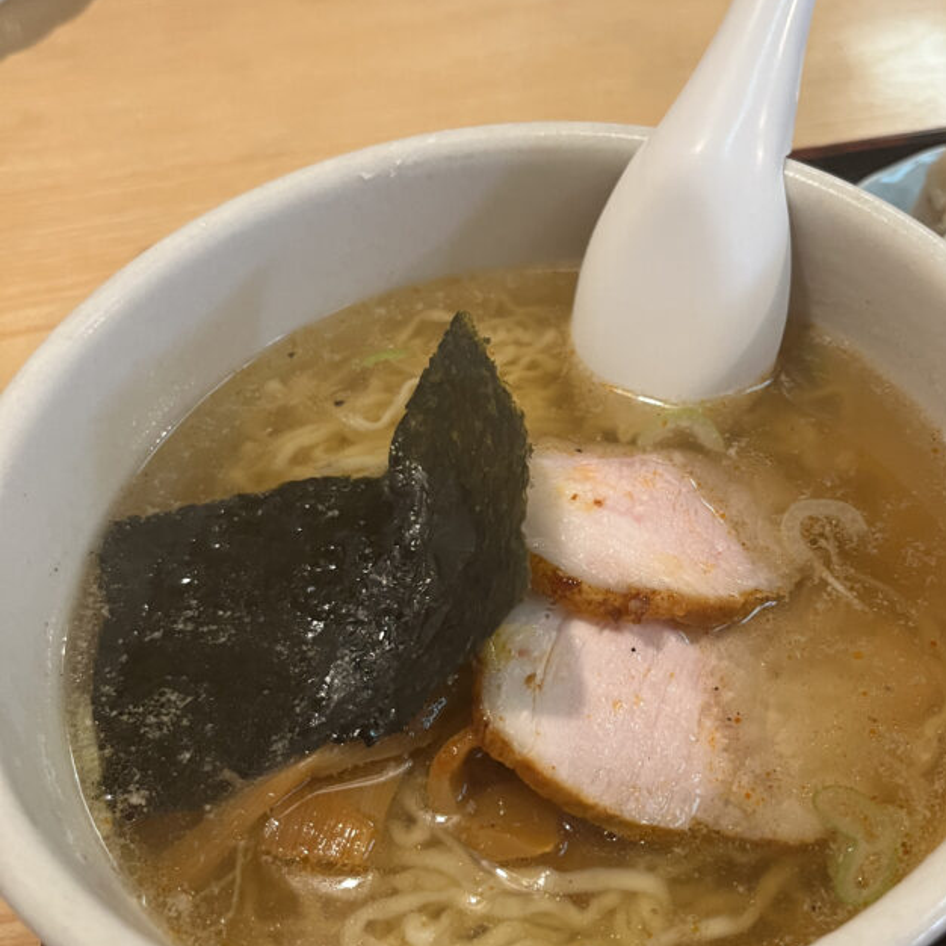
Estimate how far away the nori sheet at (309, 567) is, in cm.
23.8
